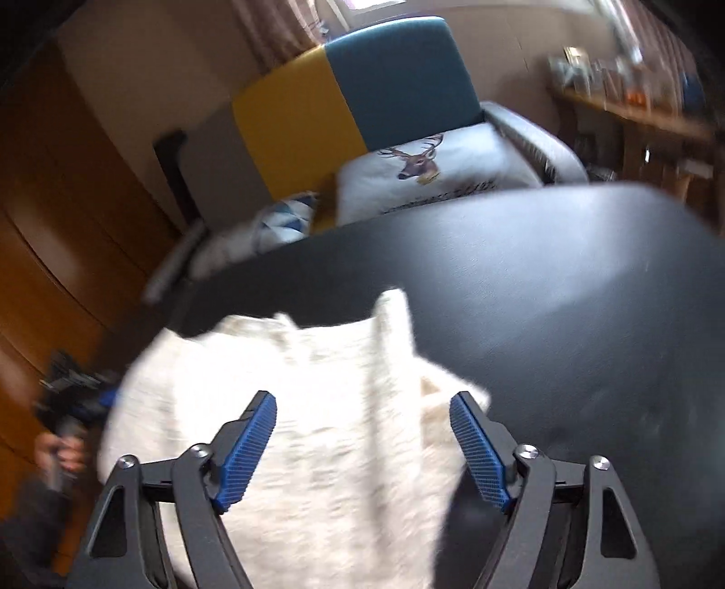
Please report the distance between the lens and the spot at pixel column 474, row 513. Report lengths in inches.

Roughly 5.2 in.

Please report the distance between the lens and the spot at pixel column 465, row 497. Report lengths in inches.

Roughly 5.6 in.

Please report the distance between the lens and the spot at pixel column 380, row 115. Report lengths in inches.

Roughly 26.1 in.

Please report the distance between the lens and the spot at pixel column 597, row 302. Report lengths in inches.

Roughly 6.7 in.

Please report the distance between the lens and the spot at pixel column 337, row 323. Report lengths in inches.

Roughly 11.0 in.

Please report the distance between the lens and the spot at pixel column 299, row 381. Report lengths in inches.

Roughly 9.3 in.

